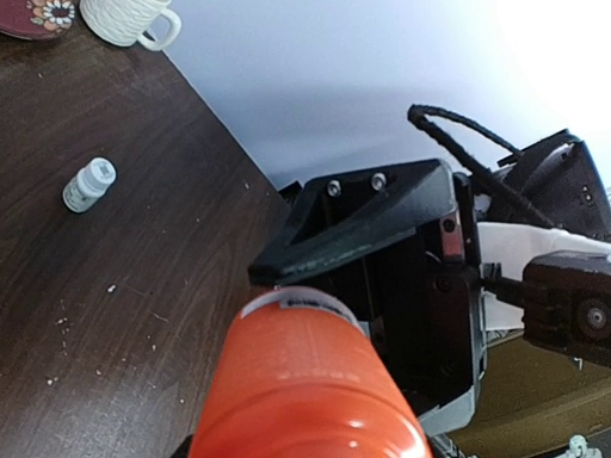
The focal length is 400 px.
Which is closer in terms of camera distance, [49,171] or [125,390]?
[125,390]

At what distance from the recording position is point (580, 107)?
563mm

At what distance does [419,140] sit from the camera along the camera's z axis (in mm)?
646

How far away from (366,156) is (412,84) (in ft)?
0.48

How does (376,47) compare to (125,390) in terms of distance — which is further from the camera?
(376,47)

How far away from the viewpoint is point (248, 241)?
535 mm

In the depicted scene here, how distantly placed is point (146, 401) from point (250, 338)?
25.6 centimetres

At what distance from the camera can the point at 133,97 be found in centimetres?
44.8

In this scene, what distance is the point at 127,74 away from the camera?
456 millimetres

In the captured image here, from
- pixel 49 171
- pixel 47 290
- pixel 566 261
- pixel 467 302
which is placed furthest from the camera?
pixel 49 171

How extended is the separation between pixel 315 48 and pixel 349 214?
502 mm

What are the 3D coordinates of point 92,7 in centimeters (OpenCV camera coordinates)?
(-26.4, -28.0, 40.5)

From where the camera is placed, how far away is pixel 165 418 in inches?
11.94

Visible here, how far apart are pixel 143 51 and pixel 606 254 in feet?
1.89

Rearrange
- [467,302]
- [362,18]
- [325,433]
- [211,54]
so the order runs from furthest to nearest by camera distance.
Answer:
1. [211,54]
2. [362,18]
3. [467,302]
4. [325,433]

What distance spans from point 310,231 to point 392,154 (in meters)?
0.55

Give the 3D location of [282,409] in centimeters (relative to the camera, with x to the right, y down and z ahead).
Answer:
(-0.4, 3.2, 6.6)

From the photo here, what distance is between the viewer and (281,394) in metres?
0.07

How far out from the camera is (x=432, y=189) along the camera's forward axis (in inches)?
5.51

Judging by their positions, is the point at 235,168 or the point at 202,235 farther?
the point at 235,168

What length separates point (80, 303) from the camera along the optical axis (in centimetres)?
28.6

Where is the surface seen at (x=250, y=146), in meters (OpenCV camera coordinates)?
(-0.096, -0.145, 0.688)

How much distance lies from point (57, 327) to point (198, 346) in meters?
0.15
